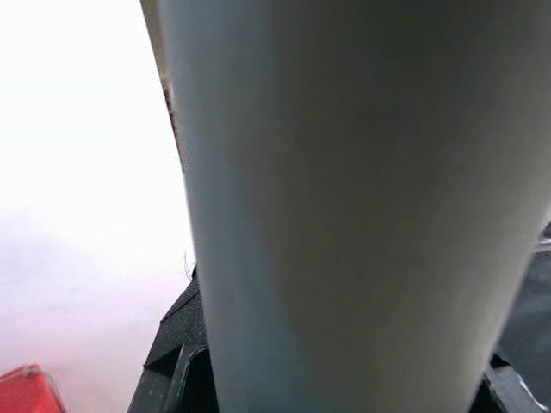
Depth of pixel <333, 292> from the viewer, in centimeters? Close to 5.4 cm.
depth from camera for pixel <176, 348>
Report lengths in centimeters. 6.9 cm, roughly.
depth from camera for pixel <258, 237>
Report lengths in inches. It's about 2.1 in away.
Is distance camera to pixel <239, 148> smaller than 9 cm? yes
